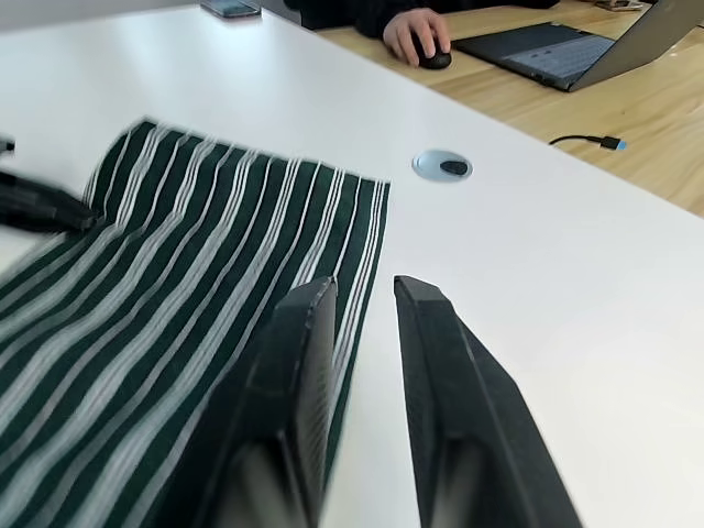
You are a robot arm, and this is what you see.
Q: Given the point at [466, 167] and the point at [298, 230], return the one closer to the camera. Tell me briefly.
A: The point at [298, 230] is nearer the lens.
Q: Give me the range from the camera to the point at [169, 272]. Round it. Tell me briefly.
A: Estimated at 0.22 m.
Q: The point at [130, 336] — depth? Round it. Tell me briefly.
A: Looks like 0.19 m.
Q: Tell me the distance from the viewpoint to the point at [154, 161]. Round it. Tell me briefly.
A: Roughly 0.26 m.
Q: From this vantage point, how far off is the point at [183, 264]? Round it. Tell me briefly.
A: The depth is 0.22 m.
Q: depth of the point at [314, 260]
Round it. Tell me briefly.
A: I'd say 0.23 m.
Q: Give the 3D distance separating the point at [298, 230] and the point at [130, 336]. Round it. Tell me briefly.
A: It's about 0.12 m.
